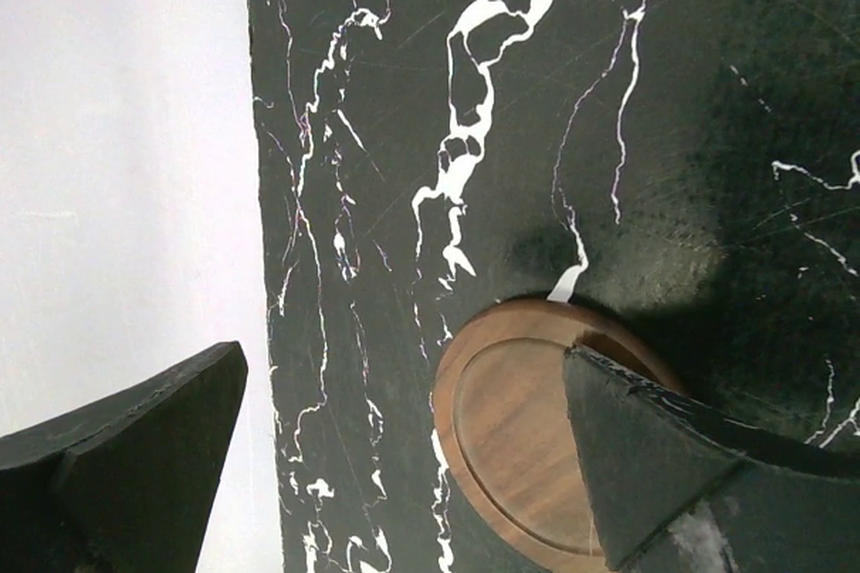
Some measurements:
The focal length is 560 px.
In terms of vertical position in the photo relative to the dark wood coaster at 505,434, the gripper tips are further up.
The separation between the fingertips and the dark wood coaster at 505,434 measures 5.1 centimeters.
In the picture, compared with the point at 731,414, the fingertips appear higher.
